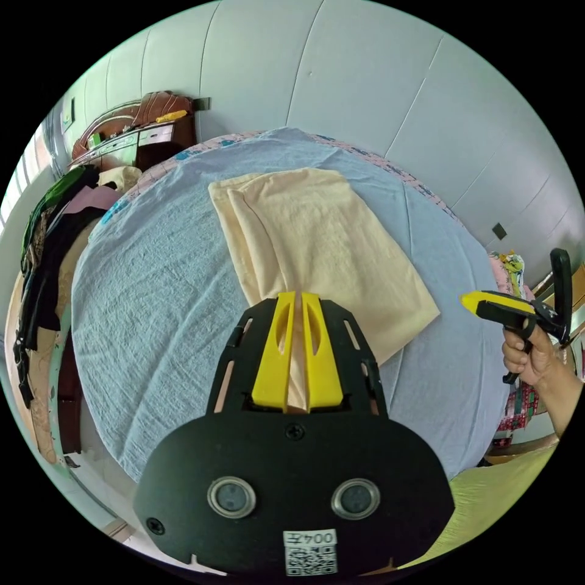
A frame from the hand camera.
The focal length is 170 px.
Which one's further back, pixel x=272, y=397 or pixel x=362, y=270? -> The more distant is pixel x=362, y=270.
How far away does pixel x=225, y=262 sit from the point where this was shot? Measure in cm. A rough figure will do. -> Approximately 22 cm.
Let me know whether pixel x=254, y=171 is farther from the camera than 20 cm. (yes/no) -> Yes.
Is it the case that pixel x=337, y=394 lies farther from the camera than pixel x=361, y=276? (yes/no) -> No.
